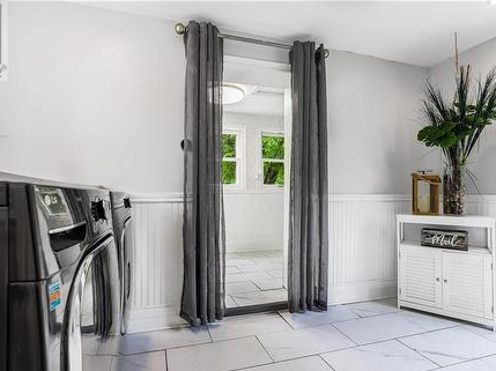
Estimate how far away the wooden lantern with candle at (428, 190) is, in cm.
233.4
